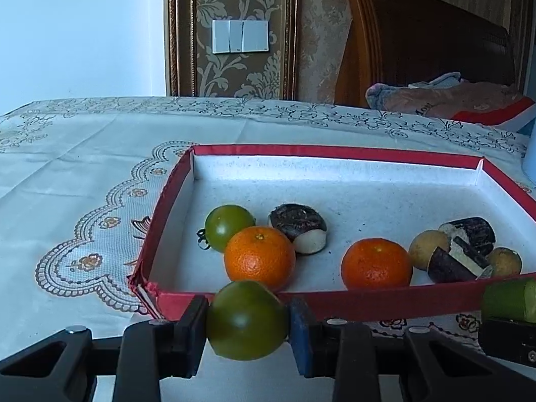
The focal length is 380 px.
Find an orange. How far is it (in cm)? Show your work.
Pixel: (261, 254)
Endpoints: (225, 248), (295, 264)
Size in the image = sqrt((295 - 225)^2 + (264 - 248)^2) = 72 px
Physical size ≈ 4.2 cm
Distance from the camera = focal length * physical size / size in the image = 380 * 4.2 / 72 = 22.2 cm
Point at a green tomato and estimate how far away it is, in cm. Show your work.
Pixel: (247, 320)
Endpoints: (243, 281), (249, 359)
Size in the image = sqrt((249 - 243)^2 + (359 - 281)^2) = 78 px
Physical size ≈ 3.0 cm
Distance from the camera = focal length * physical size / size in the image = 380 * 3.0 / 78 = 14.6 cm
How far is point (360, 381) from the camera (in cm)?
7.0
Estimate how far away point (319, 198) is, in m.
0.334
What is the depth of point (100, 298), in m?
0.221
